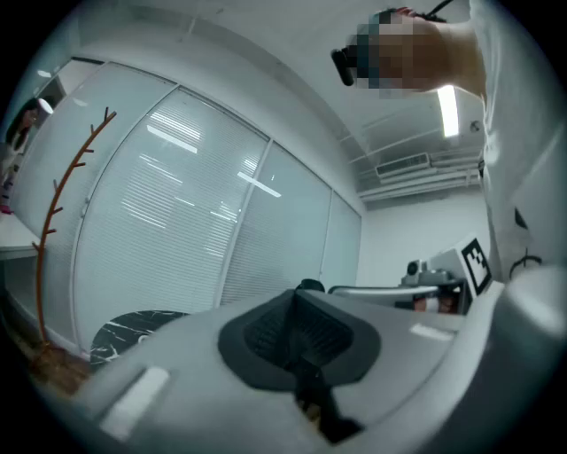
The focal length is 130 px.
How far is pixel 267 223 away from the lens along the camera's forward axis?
1230 millimetres

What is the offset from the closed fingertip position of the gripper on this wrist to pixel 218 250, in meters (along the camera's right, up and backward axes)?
(-0.521, -0.135, -0.849)

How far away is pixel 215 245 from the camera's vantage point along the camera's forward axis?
0.95m

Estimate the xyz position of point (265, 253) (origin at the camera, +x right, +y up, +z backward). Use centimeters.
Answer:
(-18.0, -24.7, -119.7)

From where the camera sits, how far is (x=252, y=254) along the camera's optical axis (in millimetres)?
1121

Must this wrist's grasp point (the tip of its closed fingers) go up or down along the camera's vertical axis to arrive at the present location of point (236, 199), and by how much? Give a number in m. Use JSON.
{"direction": "up", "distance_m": 0.279}

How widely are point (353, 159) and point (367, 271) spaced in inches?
89.62

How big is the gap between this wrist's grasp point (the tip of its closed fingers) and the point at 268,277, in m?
1.19

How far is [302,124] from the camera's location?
1602 mm

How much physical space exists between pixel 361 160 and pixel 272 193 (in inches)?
89.00

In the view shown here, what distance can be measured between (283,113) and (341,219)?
1730 mm

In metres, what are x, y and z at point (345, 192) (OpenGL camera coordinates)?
(1.056, 0.578, -2.167)

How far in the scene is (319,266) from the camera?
5.450ft

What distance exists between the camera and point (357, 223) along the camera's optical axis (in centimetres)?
241.9

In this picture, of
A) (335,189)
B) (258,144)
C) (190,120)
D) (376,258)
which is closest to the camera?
(190,120)

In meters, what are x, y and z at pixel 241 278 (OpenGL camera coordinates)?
(-0.364, -0.441, -1.044)

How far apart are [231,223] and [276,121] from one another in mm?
1299

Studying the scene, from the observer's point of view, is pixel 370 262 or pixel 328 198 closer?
pixel 328 198

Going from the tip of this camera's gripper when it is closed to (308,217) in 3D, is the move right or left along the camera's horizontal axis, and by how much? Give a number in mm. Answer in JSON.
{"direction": "right", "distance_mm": 275}

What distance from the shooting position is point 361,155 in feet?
7.43

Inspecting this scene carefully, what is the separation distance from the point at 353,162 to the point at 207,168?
2.73 meters

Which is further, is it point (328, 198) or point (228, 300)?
point (328, 198)

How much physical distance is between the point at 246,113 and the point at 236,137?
0.35 meters

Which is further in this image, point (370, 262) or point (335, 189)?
point (370, 262)

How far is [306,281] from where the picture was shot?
1.07 metres

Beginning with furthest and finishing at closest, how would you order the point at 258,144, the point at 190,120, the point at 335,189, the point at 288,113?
the point at 335,189, the point at 288,113, the point at 258,144, the point at 190,120

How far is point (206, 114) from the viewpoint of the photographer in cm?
87.8
